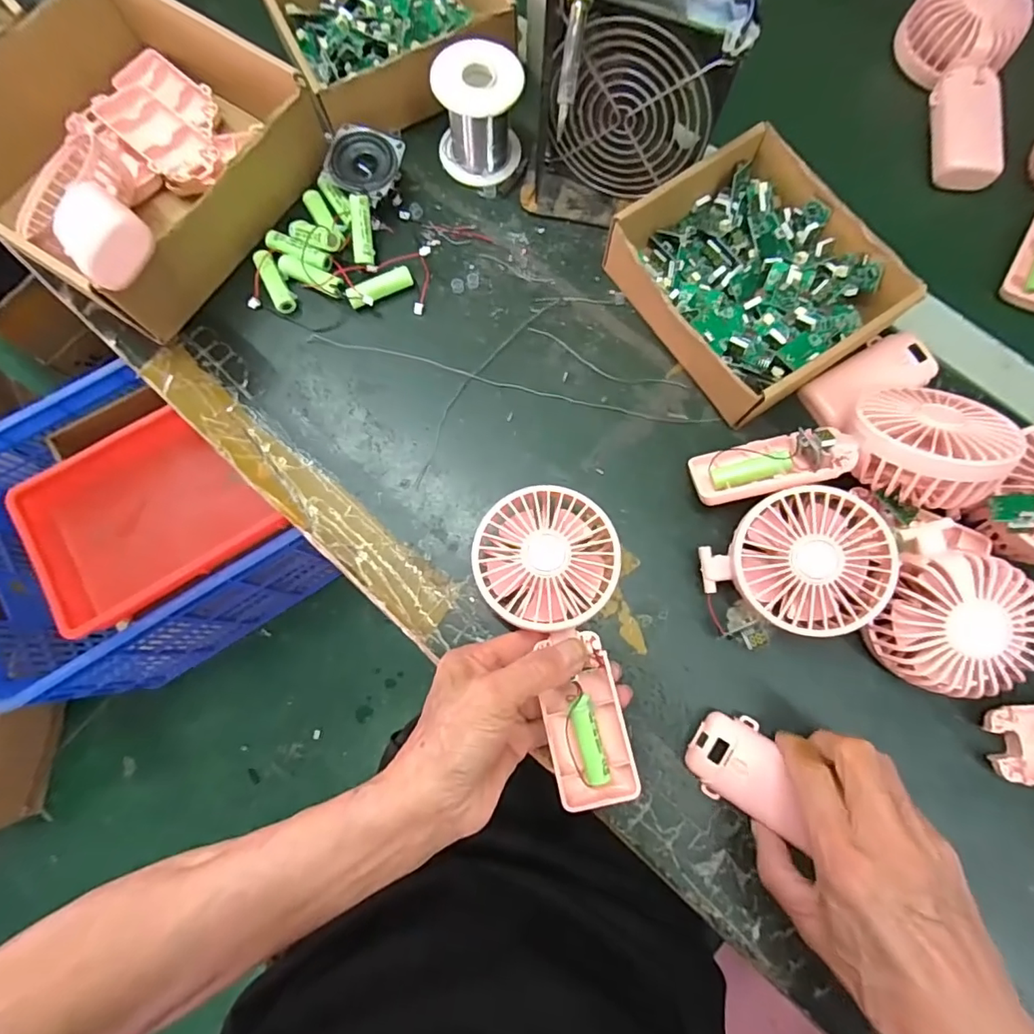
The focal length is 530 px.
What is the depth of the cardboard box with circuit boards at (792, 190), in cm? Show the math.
Endpoints: (679, 175), (835, 365)
Real size: about 17.6 cm
Size in the image = sqrt((835 - 679)^2 + (365 - 175)^2) = 246 px
Distance = focal length * real size / size in the image = 530 * 17.6 / 246 = 37.9 cm
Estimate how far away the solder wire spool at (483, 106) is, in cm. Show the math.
Endpoints: (478, 38), (472, 188)
Real size: about 11.5 cm
Size in the image = sqrt((478 - 472)^2 + (188 - 38)^2) = 150 px
Distance = focal length * real size / size in the image = 530 * 11.5 / 150 = 40.6 cm
